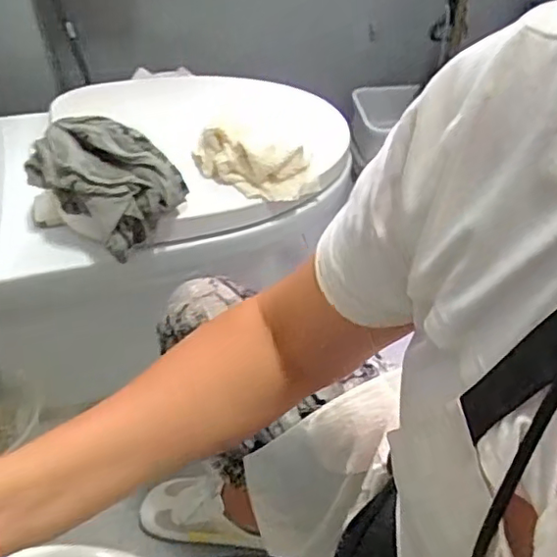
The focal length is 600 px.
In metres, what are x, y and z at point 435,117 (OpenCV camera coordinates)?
(0.071, -0.073, 0.271)

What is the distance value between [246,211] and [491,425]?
24.19 inches

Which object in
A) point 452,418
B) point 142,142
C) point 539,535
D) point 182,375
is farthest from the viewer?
point 142,142

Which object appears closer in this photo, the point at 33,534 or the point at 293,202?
the point at 33,534

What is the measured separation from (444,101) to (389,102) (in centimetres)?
129.7

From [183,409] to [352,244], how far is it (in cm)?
16.3

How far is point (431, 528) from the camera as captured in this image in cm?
32.4

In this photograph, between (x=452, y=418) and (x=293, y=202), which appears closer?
(x=452, y=418)

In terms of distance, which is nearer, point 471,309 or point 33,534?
point 471,309

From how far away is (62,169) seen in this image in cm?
72.6

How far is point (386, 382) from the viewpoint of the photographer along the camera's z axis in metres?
0.585

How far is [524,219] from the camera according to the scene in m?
0.243

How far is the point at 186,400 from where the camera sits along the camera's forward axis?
401 mm

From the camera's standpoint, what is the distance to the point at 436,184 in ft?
0.882

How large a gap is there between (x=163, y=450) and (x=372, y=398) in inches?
9.84

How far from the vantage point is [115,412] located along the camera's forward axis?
39.3 cm

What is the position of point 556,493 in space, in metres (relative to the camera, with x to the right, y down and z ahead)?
(0.110, 0.085, 0.238)

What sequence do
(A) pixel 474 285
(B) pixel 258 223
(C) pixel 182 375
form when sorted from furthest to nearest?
(B) pixel 258 223, (C) pixel 182 375, (A) pixel 474 285

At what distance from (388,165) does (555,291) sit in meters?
0.099

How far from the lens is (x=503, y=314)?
25.5cm

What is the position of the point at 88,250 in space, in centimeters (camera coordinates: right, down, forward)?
(-25.4, -3.7, 80.4)

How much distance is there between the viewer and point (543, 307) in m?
0.241

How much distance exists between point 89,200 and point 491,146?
0.593 meters
